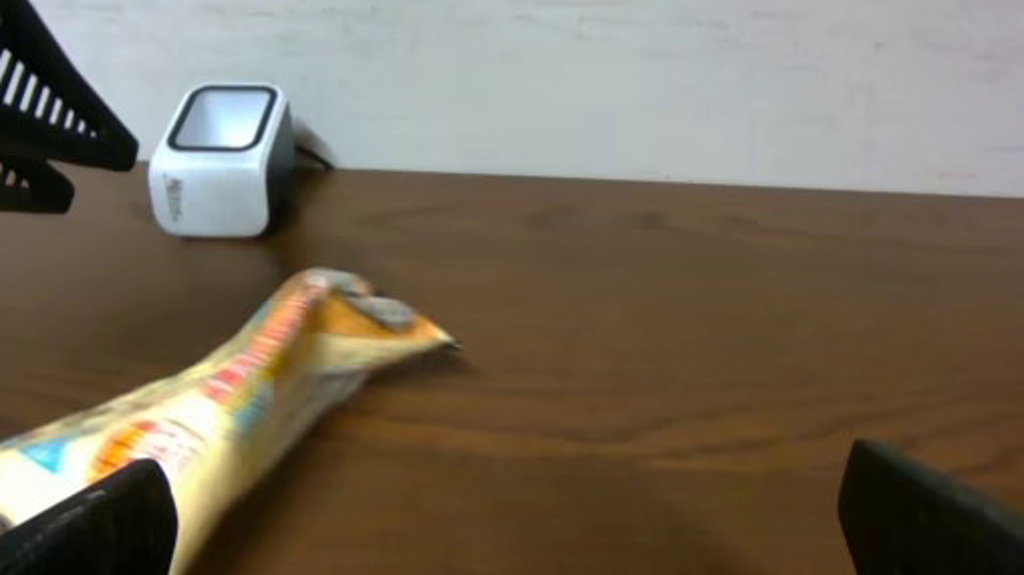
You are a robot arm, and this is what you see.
the white barcode scanner real width: 10.5 cm.
distant one of the white barcode scanner, the yellow snack bag: The white barcode scanner.
